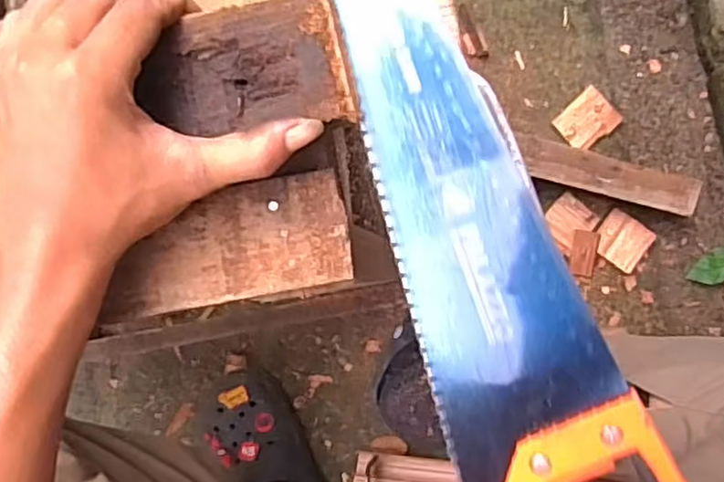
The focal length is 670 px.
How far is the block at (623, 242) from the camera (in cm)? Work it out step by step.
Edges: (600, 225), (645, 257)
Physical span ≈ 6.3 cm
Apparent span = √((645 − 600)² + (257 − 225)²) = 55 px
Distance = focal length × physical span ÷ apparent span = 670 × 6.3 ÷ 55 = 76.7 cm
